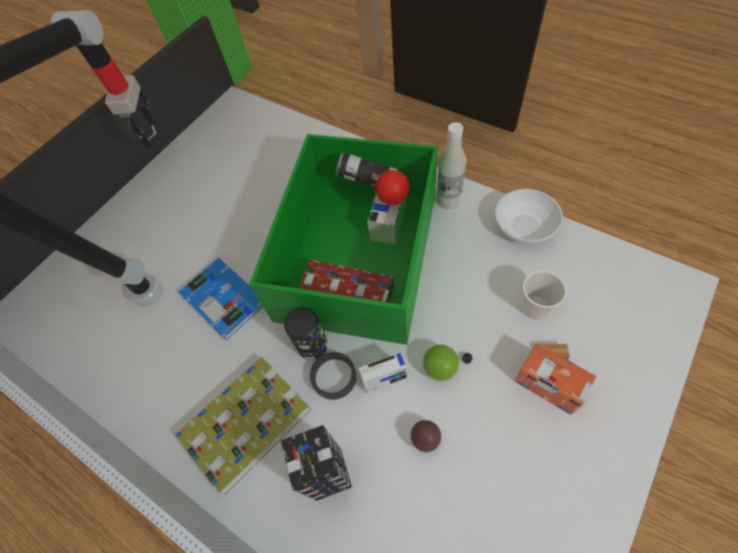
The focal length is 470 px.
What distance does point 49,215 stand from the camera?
1.131m

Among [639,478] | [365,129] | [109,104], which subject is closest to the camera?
[639,478]

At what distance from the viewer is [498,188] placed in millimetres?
2344

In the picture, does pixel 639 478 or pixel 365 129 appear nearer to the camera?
pixel 639 478

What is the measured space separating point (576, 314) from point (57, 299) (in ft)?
3.859

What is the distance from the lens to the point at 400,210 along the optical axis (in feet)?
3.567

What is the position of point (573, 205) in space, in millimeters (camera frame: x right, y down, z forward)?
(981, -339, 2253)

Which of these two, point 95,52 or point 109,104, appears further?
point 109,104

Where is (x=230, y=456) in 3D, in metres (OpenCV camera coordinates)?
(-0.256, 0.333, 0.866)

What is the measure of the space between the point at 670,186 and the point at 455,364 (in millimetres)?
1972

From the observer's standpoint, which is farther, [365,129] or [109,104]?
[365,129]

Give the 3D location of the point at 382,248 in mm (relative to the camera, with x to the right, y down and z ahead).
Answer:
(31, -66, 1098)

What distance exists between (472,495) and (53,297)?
1031mm

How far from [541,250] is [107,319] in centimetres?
99.9

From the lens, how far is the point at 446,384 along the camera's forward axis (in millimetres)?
928

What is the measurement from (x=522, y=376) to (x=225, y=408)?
0.571 m

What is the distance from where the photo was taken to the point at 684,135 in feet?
7.905

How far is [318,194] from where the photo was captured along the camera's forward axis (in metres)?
1.194

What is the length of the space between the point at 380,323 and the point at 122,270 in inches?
21.46

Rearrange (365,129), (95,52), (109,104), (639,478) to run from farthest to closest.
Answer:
(365,129)
(109,104)
(95,52)
(639,478)

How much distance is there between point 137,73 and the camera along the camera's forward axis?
46.11 inches

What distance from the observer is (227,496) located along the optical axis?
2.824 feet

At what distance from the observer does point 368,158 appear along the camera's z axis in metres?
1.088
